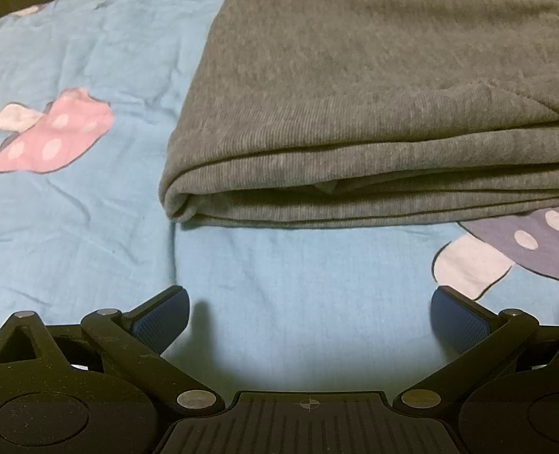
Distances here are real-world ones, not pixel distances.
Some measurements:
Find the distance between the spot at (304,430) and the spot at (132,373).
That's roughly 3.9 centimeters.

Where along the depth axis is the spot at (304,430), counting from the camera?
5.4 centimeters from the camera.

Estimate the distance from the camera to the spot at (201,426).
Around 5.7 centimeters.

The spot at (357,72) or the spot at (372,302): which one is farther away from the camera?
The spot at (357,72), by depth.

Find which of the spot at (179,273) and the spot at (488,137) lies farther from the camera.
The spot at (179,273) is further away.

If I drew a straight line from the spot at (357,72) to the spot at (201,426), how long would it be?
19.7 centimeters

